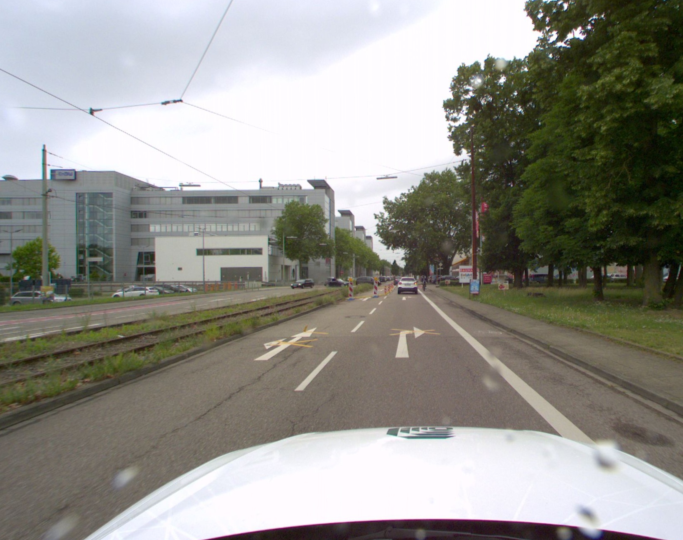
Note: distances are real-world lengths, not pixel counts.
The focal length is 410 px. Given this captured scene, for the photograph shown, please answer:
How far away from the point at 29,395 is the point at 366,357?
480 cm

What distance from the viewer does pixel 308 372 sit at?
22.6 ft

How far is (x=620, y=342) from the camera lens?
24.2ft

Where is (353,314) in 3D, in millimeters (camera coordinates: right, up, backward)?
(650, -1917, -17701)

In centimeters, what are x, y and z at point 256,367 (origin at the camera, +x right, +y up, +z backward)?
(-142, -171, -757)

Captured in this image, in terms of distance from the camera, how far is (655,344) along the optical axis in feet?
22.3

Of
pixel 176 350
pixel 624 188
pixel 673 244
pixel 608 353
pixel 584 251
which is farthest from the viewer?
pixel 624 188

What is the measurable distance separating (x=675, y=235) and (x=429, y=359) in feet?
44.9

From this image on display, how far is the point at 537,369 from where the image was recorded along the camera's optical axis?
6288mm

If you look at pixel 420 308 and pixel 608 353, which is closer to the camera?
pixel 608 353

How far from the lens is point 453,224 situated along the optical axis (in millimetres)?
68668

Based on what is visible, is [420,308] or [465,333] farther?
[420,308]

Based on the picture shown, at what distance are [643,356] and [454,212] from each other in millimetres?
64107

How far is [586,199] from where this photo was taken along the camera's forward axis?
52.9ft

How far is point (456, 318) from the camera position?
15.4 metres

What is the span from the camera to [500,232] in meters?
40.2

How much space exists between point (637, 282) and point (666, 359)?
11.8m

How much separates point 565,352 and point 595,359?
0.80 m

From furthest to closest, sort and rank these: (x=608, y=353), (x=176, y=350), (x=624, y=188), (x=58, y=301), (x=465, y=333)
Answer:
(x=58, y=301) → (x=624, y=188) → (x=465, y=333) → (x=176, y=350) → (x=608, y=353)

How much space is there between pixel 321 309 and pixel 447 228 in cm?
5011

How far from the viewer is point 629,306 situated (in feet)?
54.8

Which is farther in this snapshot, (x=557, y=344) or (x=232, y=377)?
(x=557, y=344)

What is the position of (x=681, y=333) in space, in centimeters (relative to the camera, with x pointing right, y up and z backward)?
(846, -156, -874)
